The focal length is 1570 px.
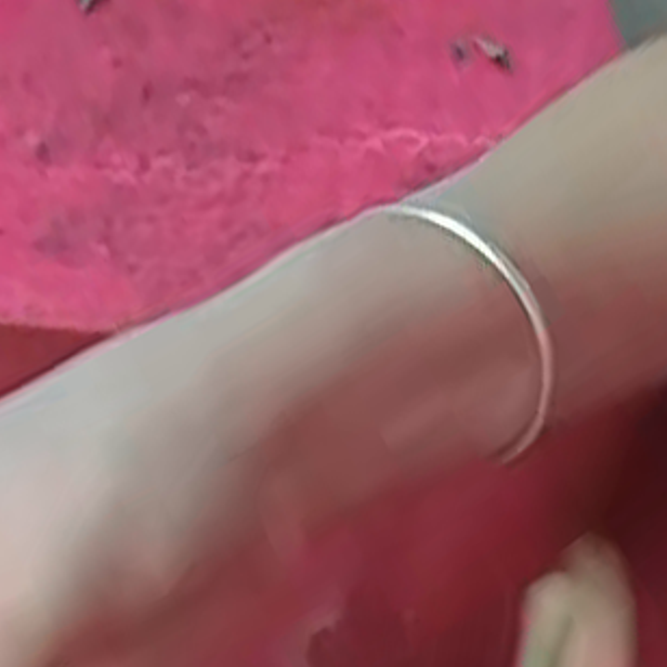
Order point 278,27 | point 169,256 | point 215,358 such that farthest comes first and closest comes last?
point 278,27 → point 169,256 → point 215,358

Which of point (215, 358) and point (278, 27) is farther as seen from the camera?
point (278, 27)

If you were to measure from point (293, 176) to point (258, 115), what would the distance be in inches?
1.50

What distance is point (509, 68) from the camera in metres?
0.60

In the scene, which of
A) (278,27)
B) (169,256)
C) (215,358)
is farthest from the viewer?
(278,27)

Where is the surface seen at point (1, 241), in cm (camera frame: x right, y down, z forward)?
(-10.4, -2.8, 51.3)

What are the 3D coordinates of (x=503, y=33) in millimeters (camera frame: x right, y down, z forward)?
(66, -115, 611)

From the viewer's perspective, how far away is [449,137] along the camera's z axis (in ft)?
1.84

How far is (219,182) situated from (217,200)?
1.1cm

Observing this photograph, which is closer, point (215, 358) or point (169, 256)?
point (215, 358)

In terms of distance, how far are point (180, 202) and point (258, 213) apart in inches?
1.03

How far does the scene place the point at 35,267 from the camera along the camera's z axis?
503 mm

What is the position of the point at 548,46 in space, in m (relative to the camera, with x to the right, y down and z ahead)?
(0.084, -0.111, 0.615)

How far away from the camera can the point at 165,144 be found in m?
0.55

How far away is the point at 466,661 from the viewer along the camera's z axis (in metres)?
0.36

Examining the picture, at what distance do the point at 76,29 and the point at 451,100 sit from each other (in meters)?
0.14

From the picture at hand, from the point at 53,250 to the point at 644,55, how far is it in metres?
0.21

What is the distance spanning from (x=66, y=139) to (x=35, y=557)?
1.098 ft

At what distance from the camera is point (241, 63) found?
0.60 metres

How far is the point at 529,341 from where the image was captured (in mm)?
312

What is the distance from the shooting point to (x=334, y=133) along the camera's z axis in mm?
565

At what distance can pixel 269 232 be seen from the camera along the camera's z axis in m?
0.52
